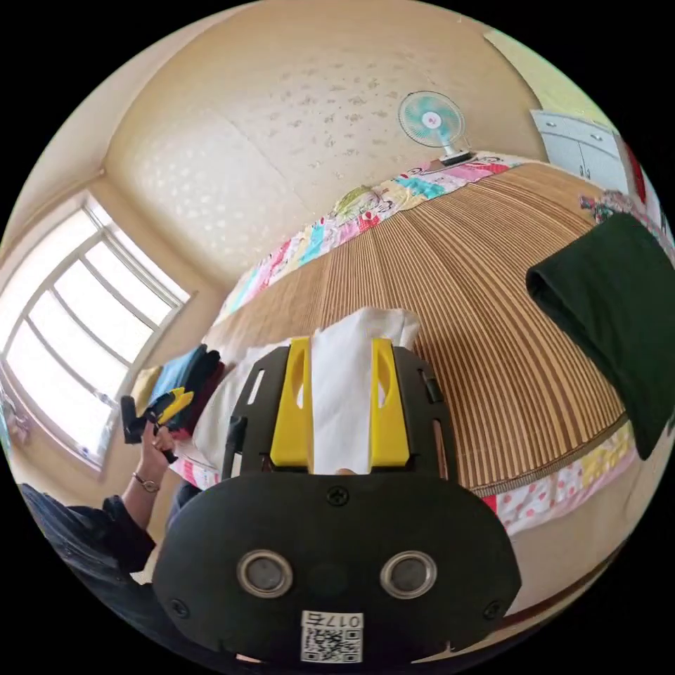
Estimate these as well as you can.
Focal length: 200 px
How far away from the viewer does the spot at (167, 380) sit? (in millimeters) No need to be exact. Just the number.

641

Depth reading at the spot at (500, 353)? (in millimeters) No need to be exact. Just the number.

227

Straight-line distance, the spot at (391, 510) to the spot at (500, 353)? (in millimeters) No need to be exact. Just the number.

290

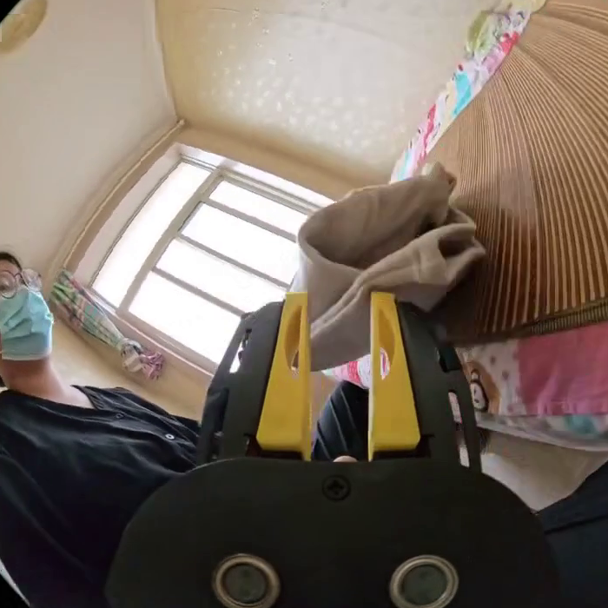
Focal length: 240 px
How far away from the viewer does the spot at (254, 484) sit? (in millimeters) No need to be exact. Just the number.

47

Depth reading at the spot at (182, 159)? (in millimeters) No need to be exact. Just the number.

2832

Straight-line distance, the spot at (142, 182) to the spot at (199, 218)? (in millimeters) No need to be exact. Just the number.

975

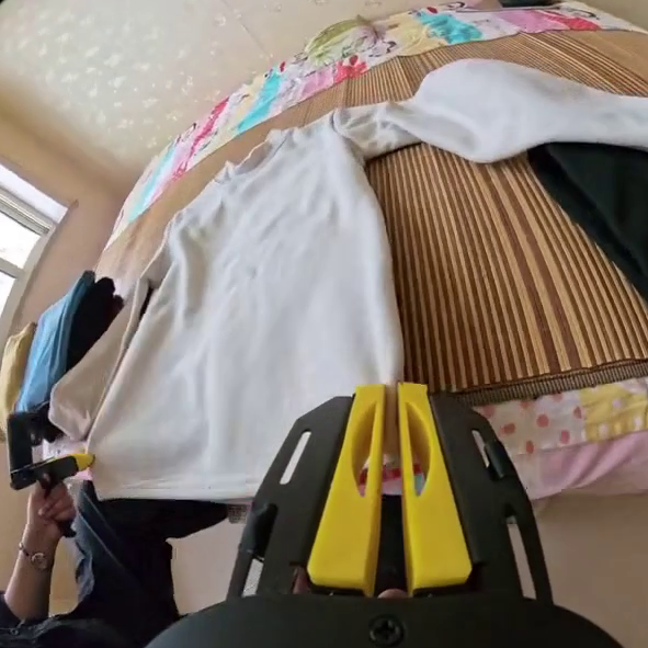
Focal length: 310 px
How far away from the viewer does the spot at (604, 238) sit? (in millimeters) No need to be exact. Just the number.

210

Depth reading at the spot at (456, 313)? (in millimeters) No need to be exact. Just the number.

270

Straight-line distance, the spot at (423, 269) to the spot at (604, 238)? (in millimeters) No need to be exact. Just the number.

187

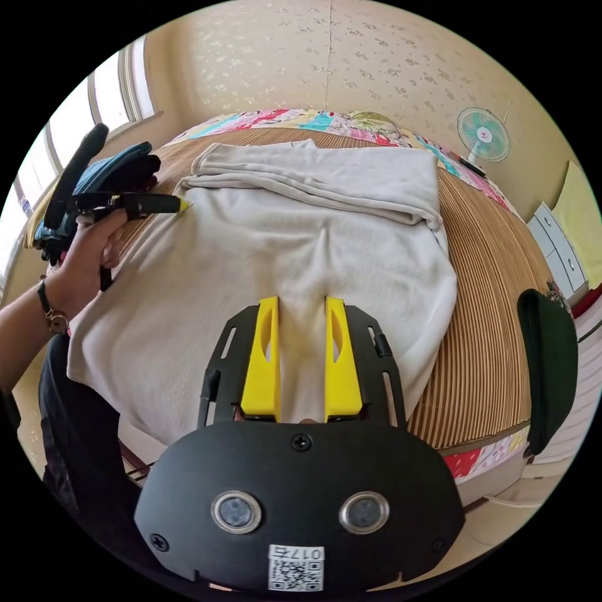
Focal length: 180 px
How far away from the viewer does the spot at (291, 296) sit? (in millimeters) No need to be exact. Just the number.

172

Depth reading at the spot at (298, 277)? (in millimeters) No need to be exact. Just the number.

182

Straight-line distance, the spot at (291, 296) to the spot at (286, 275)? (in millimeters) No need to be exact. Just the number.

27

